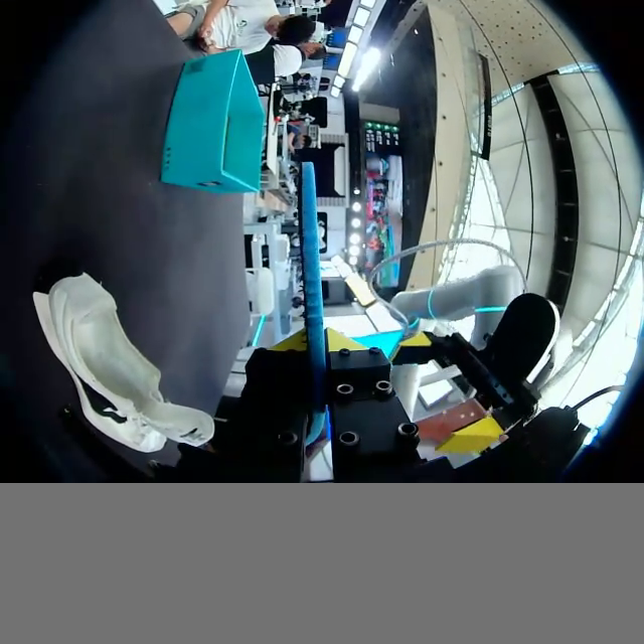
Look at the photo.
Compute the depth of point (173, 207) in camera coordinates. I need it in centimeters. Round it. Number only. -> 38
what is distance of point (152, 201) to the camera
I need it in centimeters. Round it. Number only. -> 30
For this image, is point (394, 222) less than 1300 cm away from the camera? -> Yes.
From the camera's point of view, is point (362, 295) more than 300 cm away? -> Yes.
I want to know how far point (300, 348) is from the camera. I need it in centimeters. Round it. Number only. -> 9
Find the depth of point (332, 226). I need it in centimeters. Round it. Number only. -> 658
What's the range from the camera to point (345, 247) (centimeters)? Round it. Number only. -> 674
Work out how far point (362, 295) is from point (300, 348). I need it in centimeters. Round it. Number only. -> 589
